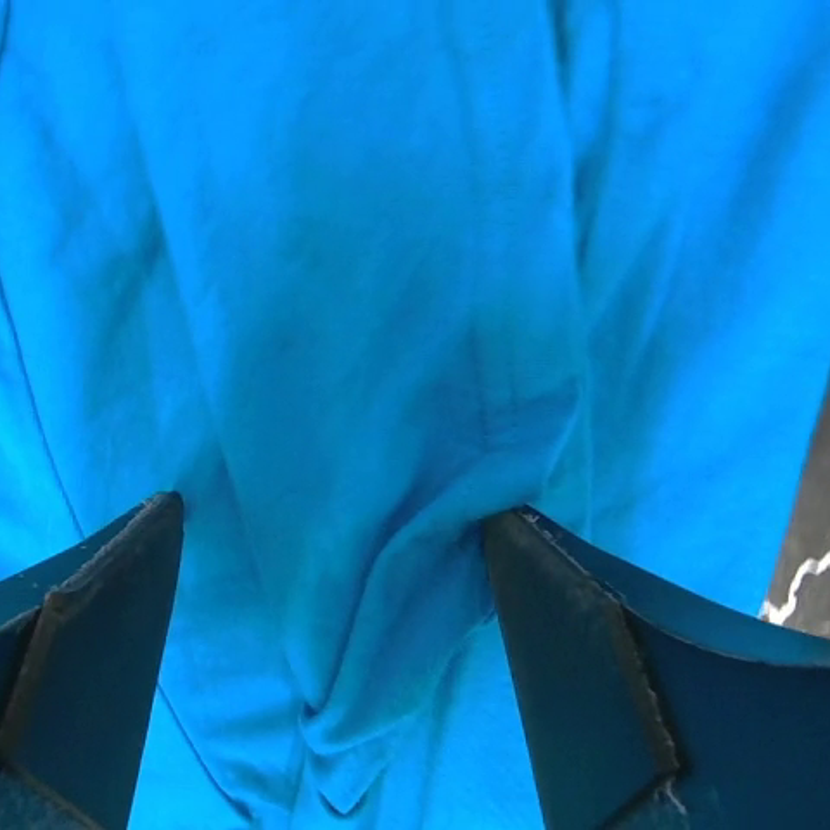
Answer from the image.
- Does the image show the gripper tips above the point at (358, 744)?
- yes
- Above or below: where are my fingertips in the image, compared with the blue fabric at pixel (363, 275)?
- below
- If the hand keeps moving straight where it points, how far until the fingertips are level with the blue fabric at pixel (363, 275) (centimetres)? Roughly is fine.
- 3 cm
